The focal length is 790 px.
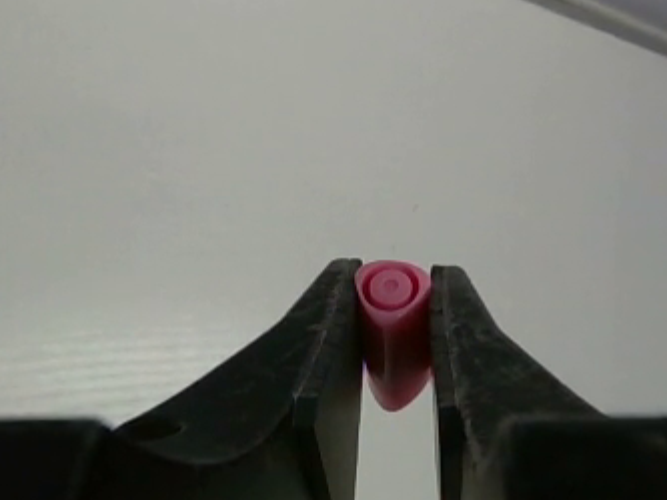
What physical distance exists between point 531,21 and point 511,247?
20.9 centimetres

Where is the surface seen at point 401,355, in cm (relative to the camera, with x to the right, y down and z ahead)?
(1.1, 1.7, 12.9)

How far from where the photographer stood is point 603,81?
26.74 inches

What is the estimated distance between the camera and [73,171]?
1.231ft

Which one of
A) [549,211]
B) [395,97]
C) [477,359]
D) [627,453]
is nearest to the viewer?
[627,453]

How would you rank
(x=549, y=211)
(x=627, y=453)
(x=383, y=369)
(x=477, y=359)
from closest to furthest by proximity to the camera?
(x=627, y=453) → (x=477, y=359) → (x=383, y=369) → (x=549, y=211)

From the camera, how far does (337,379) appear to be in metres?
0.100

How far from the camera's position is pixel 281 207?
440mm

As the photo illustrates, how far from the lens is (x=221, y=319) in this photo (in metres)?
0.406

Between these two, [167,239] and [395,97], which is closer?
[167,239]

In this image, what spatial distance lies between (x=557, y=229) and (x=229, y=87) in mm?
285

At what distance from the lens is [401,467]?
45.3 centimetres

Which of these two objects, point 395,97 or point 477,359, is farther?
point 395,97

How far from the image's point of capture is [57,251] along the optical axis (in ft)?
1.194

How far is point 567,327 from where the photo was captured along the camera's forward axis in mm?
569

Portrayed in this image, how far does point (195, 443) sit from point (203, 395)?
17 millimetres

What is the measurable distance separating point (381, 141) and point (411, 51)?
0.263 feet

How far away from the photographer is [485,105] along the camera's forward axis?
1.862 feet

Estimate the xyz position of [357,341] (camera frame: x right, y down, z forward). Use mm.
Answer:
(4, 14, 124)

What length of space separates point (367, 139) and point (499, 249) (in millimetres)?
129

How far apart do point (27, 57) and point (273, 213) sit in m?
0.143

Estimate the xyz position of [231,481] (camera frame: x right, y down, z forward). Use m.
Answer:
(-0.006, 0.015, 0.053)

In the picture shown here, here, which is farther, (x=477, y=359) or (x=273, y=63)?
(x=273, y=63)
